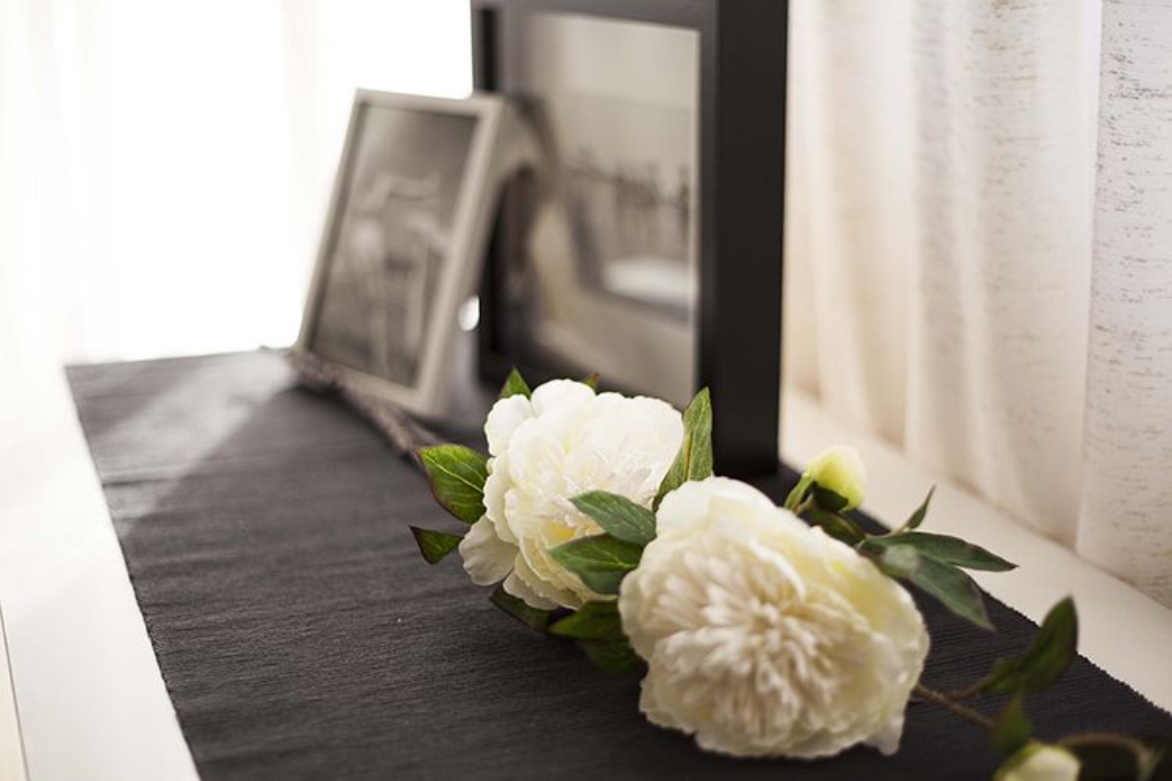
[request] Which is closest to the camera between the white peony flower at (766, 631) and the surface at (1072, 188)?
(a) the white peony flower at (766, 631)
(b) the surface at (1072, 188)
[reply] (a)
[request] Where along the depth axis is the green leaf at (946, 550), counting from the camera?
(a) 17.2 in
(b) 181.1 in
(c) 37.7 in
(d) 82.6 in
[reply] (c)
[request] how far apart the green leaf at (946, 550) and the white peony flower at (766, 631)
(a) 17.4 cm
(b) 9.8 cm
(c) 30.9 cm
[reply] (b)
